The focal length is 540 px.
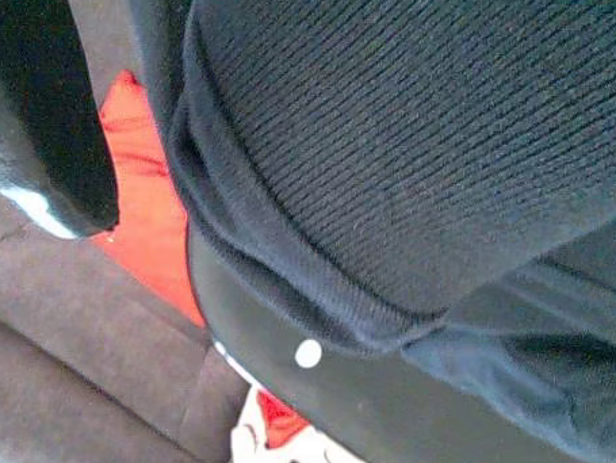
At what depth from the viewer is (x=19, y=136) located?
6.6cm

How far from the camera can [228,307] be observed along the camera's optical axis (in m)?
0.441

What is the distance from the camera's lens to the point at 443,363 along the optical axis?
0.213 meters

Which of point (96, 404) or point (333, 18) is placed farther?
point (96, 404)

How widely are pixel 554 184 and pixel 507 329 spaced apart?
0.092m

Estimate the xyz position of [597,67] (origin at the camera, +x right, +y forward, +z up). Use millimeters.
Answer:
(33, 66, 19)

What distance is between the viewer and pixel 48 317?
923 millimetres

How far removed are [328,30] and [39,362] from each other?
98.3cm

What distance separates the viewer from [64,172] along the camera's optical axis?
0.075 metres

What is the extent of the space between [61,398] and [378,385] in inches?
26.83

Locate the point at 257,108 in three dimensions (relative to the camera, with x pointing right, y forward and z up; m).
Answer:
(-0.007, 0.079, 0.018)

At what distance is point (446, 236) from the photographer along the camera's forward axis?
0.263ft

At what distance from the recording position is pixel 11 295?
92.1 centimetres

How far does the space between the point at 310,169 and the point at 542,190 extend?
3.1 cm

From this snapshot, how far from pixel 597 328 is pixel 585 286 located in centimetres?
1.9

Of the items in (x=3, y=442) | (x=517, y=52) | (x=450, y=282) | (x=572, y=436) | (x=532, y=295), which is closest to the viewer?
(x=517, y=52)

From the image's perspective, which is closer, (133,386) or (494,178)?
(494,178)

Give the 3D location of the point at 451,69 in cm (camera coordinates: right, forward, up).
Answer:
(1.8, 7.0, 2.0)

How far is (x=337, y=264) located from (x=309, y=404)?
0.377m

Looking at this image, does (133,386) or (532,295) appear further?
(133,386)

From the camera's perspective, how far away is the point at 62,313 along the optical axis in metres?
0.931

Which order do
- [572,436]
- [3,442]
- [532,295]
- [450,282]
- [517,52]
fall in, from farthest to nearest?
1. [3,442]
2. [572,436]
3. [532,295]
4. [450,282]
5. [517,52]

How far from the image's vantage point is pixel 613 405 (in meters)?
0.164
